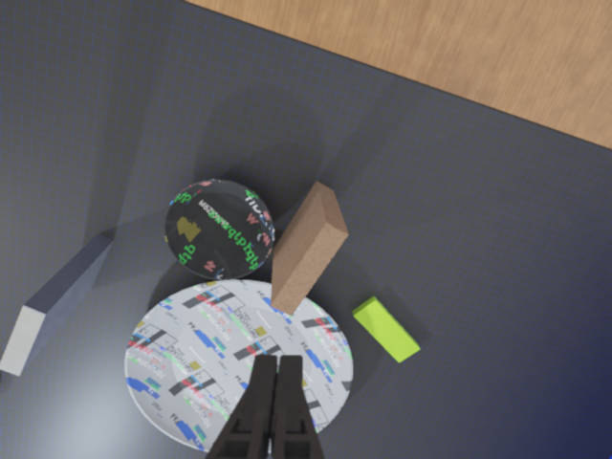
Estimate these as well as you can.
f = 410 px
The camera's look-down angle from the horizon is 66 deg.
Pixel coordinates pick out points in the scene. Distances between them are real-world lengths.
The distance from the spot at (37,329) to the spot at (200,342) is 0.208 m.
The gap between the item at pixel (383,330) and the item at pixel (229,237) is 0.140 m.
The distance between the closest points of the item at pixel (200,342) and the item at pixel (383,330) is 0.026 m.
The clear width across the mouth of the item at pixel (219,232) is 0.109 m.
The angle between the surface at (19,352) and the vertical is 90 deg.
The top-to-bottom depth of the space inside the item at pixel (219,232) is 0.033 m.
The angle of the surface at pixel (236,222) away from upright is 90 deg.
